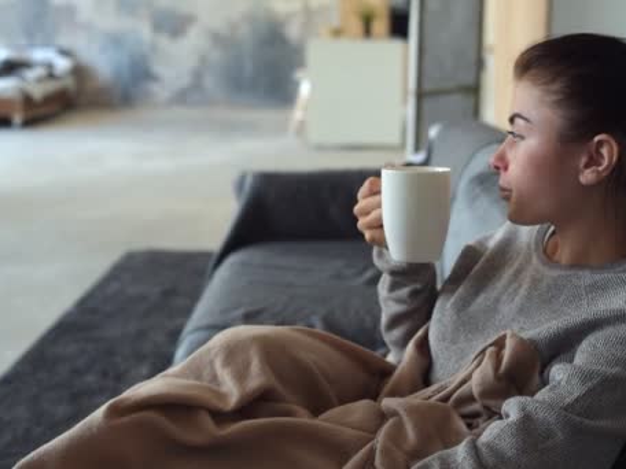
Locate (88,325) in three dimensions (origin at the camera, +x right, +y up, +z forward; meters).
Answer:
(-0.72, -0.29, 2.90)

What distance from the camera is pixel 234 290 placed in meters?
2.19

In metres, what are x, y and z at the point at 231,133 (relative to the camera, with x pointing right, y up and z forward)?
(-0.69, 0.85, 7.64)

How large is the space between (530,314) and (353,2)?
21.7 feet

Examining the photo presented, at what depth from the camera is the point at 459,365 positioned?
3.97ft

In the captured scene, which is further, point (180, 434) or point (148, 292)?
point (148, 292)

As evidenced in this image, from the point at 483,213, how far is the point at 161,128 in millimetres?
6524

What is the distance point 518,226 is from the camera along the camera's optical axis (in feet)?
4.20

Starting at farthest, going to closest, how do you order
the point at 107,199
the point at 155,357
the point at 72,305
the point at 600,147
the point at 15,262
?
1. the point at 107,199
2. the point at 15,262
3. the point at 72,305
4. the point at 155,357
5. the point at 600,147

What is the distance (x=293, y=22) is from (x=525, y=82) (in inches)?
343

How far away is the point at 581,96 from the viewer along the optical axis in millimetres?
1049

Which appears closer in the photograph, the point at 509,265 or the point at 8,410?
the point at 509,265

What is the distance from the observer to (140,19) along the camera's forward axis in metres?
9.68

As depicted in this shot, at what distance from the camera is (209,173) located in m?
5.71

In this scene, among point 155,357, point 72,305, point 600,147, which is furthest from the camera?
point 72,305

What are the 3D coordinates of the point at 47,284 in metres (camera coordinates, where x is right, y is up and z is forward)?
(-0.99, -0.19, 3.41)

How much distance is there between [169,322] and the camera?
293 centimetres

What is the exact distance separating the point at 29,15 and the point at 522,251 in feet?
30.8

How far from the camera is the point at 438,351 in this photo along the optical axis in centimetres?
125

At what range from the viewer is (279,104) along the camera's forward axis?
31.9 ft

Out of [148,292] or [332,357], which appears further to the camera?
[148,292]

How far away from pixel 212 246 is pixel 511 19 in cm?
168

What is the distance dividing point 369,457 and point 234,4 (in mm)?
8935
